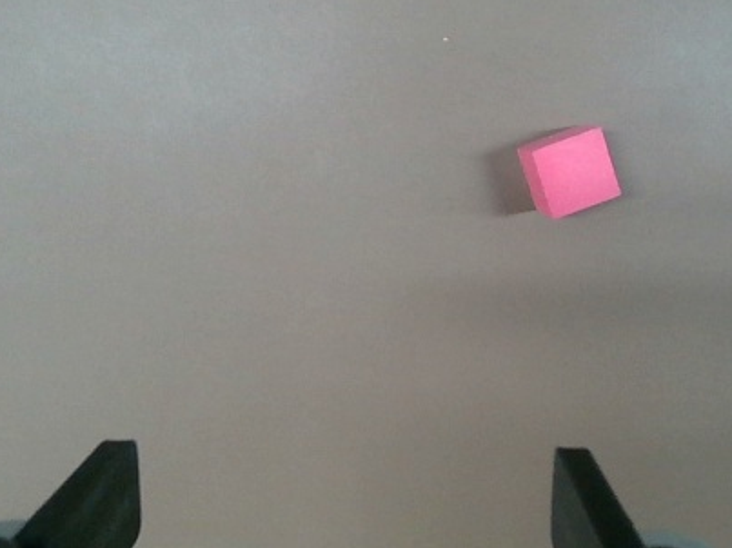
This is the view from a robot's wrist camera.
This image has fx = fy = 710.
is the camera less than 30 centimeters away from the spot at pixel (614, 474) Nope
Along the viewing direction, how far away is the spot at pixel (567, 280)? 63.9 centimeters
The spot at pixel (614, 372) is how far from the camera? 65.7 centimeters
Camera-to-spot at pixel (206, 216) range? 63.1 centimeters
The spot at pixel (589, 264) — depth? 63.5 centimeters
